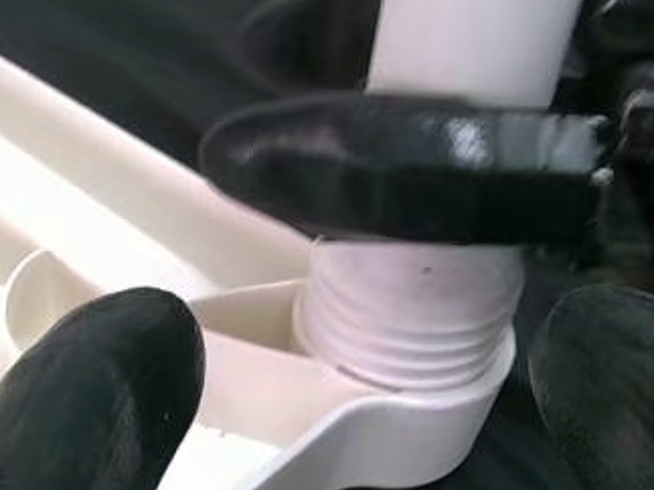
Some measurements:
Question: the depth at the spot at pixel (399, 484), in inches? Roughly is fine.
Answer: Approximately 8 in

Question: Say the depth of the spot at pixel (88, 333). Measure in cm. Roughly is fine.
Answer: Approximately 8 cm

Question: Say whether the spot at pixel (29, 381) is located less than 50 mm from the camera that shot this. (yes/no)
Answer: No

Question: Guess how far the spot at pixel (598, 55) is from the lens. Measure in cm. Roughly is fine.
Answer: Approximately 15 cm

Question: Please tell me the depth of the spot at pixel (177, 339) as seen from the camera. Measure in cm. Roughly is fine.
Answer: Approximately 9 cm

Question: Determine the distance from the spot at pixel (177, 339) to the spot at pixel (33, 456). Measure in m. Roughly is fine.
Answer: Approximately 0.03 m

